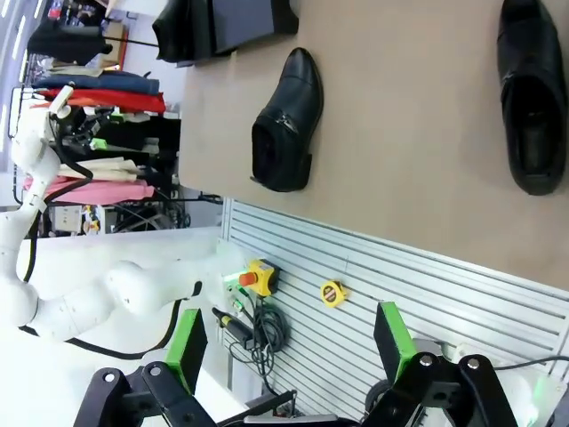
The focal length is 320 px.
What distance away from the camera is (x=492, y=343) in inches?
18.28

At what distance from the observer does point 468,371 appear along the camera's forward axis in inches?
3.48

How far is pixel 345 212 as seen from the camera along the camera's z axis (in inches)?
21.29

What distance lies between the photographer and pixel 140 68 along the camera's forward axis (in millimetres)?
4257

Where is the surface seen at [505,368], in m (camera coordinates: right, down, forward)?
(0.379, 0.260, 0.424)

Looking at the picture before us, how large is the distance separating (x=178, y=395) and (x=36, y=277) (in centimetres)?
185.2

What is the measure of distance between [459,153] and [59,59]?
197.5cm

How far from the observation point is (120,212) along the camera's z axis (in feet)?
11.38

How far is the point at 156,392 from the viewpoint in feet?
0.28

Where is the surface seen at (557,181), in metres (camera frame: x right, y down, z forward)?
(0.281, -0.038, 0.248)

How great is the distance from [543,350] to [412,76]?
1.654 ft

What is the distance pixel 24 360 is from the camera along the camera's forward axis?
122.9 cm

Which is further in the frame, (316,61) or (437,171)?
(316,61)

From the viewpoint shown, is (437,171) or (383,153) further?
(383,153)

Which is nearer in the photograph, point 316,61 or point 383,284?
point 316,61

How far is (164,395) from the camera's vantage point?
86 mm

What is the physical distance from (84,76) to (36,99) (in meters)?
0.33
